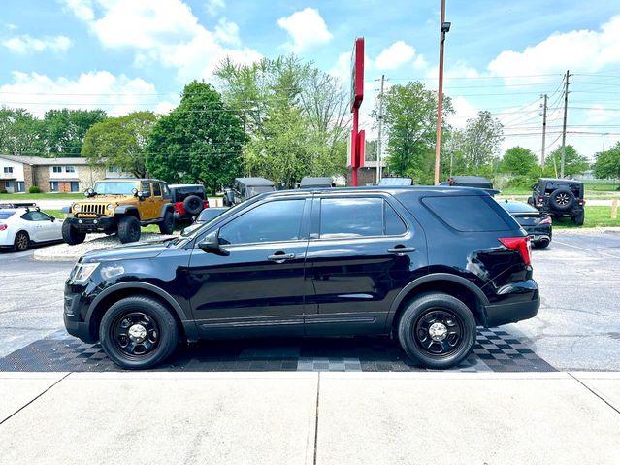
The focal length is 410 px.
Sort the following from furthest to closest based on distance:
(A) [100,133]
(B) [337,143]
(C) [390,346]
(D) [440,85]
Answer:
(A) [100,133] → (B) [337,143] → (D) [440,85] → (C) [390,346]

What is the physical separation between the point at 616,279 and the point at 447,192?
618 cm

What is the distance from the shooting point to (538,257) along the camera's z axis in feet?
34.7

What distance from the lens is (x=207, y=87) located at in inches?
1894

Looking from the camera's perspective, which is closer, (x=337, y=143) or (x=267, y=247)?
(x=267, y=247)

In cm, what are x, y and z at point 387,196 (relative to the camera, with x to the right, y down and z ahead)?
(79, -37, 412)

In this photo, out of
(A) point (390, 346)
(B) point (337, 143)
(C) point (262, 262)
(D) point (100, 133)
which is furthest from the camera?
(D) point (100, 133)

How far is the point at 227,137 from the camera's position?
45.7 meters

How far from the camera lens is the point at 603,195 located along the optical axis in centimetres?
4468

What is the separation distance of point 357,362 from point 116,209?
32.4ft

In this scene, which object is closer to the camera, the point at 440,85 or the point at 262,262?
the point at 262,262

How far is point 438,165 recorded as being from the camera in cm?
1598

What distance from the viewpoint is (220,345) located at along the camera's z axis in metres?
4.74

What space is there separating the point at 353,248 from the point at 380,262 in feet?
0.97

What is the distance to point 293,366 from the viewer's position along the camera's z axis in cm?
408

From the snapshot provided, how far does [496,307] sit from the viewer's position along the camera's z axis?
3977mm

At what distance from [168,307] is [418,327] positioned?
2.48 meters

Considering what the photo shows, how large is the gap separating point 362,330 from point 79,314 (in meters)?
2.81

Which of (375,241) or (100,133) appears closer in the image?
(375,241)

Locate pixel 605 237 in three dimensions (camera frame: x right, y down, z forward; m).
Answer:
(10.58, 0.17, 14.48)

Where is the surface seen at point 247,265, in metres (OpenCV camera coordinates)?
(-0.59, 0.32, 3.87)

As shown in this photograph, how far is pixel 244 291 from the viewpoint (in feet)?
12.8

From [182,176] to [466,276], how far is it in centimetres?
4650
